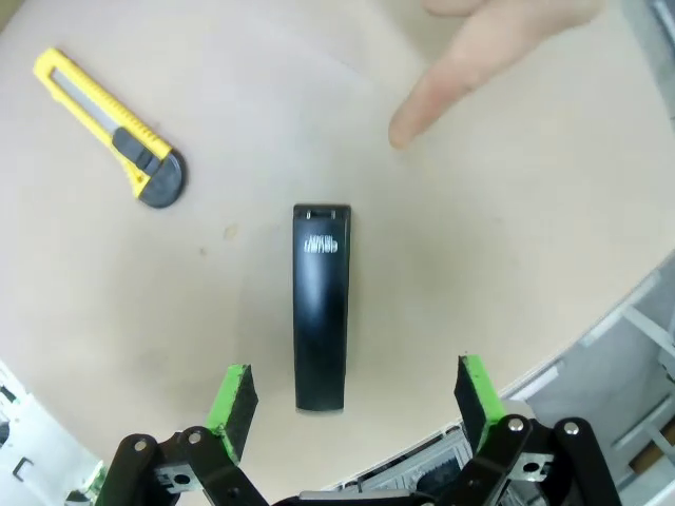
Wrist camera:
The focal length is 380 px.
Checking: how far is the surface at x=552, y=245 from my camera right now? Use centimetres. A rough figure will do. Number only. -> 23
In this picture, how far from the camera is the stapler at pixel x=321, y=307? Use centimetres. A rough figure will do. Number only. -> 20
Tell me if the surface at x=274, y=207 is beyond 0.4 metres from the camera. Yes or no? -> no
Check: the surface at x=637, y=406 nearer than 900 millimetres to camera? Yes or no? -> no
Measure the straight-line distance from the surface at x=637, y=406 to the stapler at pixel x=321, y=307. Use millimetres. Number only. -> 2100
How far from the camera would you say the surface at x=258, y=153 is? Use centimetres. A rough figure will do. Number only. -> 21
